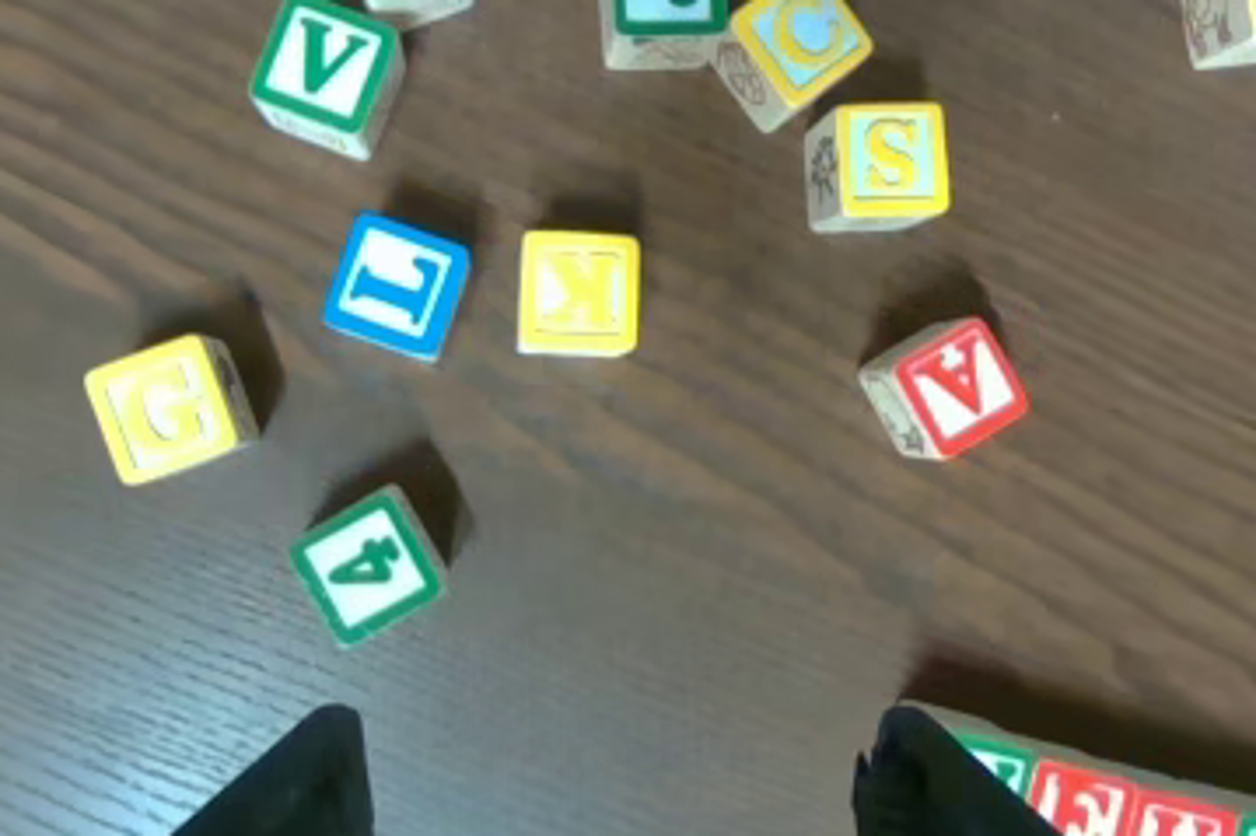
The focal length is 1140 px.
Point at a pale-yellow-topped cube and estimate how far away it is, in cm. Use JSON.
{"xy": [579, 264], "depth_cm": 29.3}
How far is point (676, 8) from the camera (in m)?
0.30
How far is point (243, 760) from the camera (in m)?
0.31
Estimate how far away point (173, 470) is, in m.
0.28
